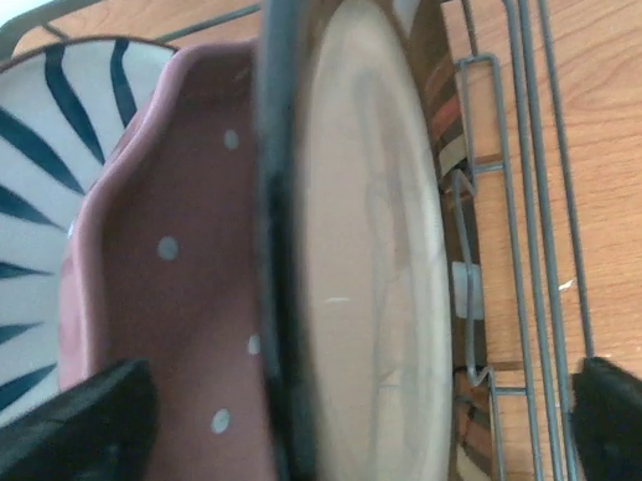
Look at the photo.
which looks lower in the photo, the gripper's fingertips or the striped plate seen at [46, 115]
the gripper's fingertips

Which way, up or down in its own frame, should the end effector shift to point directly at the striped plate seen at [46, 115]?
up

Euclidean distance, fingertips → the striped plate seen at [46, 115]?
about 137 millimetres

